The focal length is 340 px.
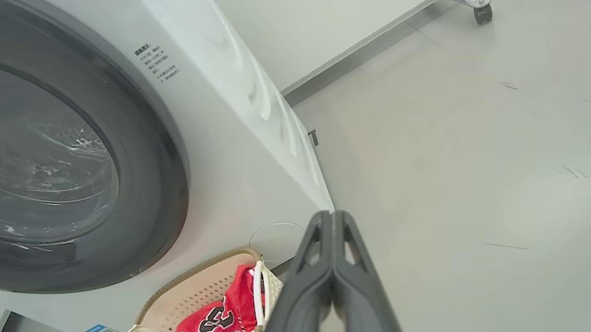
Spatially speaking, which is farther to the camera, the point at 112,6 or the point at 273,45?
the point at 273,45

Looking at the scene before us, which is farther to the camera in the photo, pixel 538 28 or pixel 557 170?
pixel 538 28

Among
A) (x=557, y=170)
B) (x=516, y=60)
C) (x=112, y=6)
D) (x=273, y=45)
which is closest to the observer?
(x=112, y=6)

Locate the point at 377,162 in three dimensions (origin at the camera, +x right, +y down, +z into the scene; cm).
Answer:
(18.6, -0.7, 76.2)

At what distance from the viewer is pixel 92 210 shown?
0.547 meters

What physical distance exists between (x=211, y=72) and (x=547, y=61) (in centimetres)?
67.3

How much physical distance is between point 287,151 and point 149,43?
0.276 meters

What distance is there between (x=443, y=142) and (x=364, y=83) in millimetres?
418

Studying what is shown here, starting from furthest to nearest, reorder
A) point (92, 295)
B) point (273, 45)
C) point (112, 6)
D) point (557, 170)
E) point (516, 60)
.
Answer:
point (273, 45), point (516, 60), point (92, 295), point (557, 170), point (112, 6)

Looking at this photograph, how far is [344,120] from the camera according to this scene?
0.962 m

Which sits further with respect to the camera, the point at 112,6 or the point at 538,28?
the point at 538,28

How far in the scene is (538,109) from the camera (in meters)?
0.615

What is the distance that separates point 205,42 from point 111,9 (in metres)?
0.152

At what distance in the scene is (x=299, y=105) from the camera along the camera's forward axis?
1.188m

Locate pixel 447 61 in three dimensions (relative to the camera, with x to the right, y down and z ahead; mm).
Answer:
(392, -268, 889)

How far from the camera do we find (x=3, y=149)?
500 mm

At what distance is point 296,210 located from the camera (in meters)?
0.579

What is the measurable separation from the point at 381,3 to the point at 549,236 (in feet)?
2.647

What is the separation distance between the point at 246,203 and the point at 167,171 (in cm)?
14.4

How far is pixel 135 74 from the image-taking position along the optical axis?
1.363 ft

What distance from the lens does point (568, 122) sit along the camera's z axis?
1.831ft

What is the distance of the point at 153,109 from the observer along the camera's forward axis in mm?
413

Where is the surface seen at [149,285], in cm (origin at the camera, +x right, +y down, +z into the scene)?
(-26.8, 21.9, 60.9)
